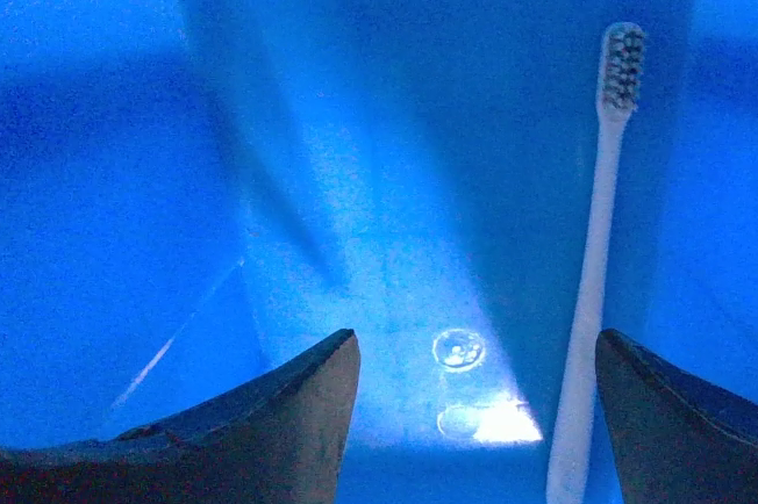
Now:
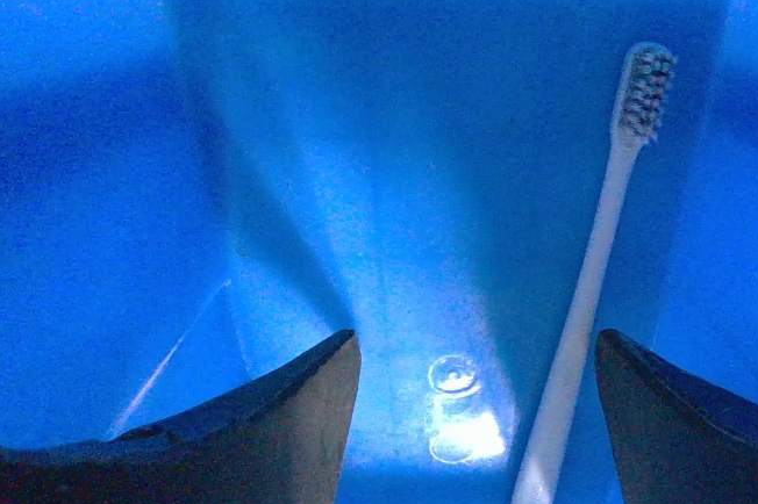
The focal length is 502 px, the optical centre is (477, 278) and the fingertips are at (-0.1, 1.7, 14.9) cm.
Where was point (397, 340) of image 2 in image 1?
[401, 316]
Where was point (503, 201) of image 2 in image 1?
[498, 176]
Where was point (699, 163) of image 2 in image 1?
[681, 132]
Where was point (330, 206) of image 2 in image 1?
[332, 186]
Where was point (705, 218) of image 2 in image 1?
[692, 184]
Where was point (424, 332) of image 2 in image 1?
[427, 308]
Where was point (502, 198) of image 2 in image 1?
[496, 173]
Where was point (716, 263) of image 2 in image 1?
[708, 231]
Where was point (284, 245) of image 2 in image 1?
[290, 226]
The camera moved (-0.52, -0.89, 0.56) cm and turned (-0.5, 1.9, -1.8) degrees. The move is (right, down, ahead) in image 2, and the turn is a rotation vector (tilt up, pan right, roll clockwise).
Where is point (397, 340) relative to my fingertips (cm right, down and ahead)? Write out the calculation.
Same point in image 1: (401, 316)
Lens distortion: small
Corrected for the turn = (401, 316) rotated by (0.5, -1.9, 1.8) degrees = (383, 309)
Disparity in y = 309 − 340 = -31 px
Pixels from centre = 309 − 278 = 31 px
Depth = (focal length × move down − pixels from centre × move ahead) ÷ disparity = (502 × (-0.89) − 31 × 0.56) ÷ (-31) = (-446.78 − 17.36) ÷ (-31) = -464.14 ÷ (-31) = 15.0 cm
Right of the camera = (x − centre x) × depth ÷ focal length = (397 − 477) × 15.0 ÷ 502 = -2.4 cm
Down from the camera = (y − centre y) × depth ÷ focal length = (340 − 278) × 15.0 ÷ 502 = 1.9 cm
From the fingertips = (right, down, depth) − fingertips = (-2.4, 1.9, 15.0) − (-0.1, 1.7, 14.9) = (-2.3, 0.2, 0.1) cm
If I closed now, would that point be between the fingertips? maybe
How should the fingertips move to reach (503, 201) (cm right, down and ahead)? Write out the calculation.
Same point in image 1: (498, 176)
Lens distortion: small
Corrected for the turn = (498, 176) rotated by (0.5, -1.9, 1.8) degrees = (485, 172)
Disparity in y = 172 − 201 = -29 px
Pixels from centre = 172 − 278 = -106 px
Depth = (focal length × move down − pixels from centre × move ahead) ÷ disparity = (502 × (-0.89) − (-106) × 0.56) ÷ (-29) = (-446.78 − (-59.36)) ÷ (-29) = -387.42 ÷ (-29) = 13.4 cm
Right of the camera = (x − centre x) × depth ÷ focal length = (503 − 477) × 13.4 ÷ 502 = 0.7 cm
Down from the camera = (y − centre y) × depth ÷ focal length = (201 − 278) × 13.4 ÷ 502 = -2.1 cm
From the fingertips = (right, down, depth) − fingertips = (0.7, -2.1, 13.4) − (-0.1, 1.7, 14.9) = (0.8, -3.8, -1.5) cm
If I closed now, would that point be between the fingertips? no
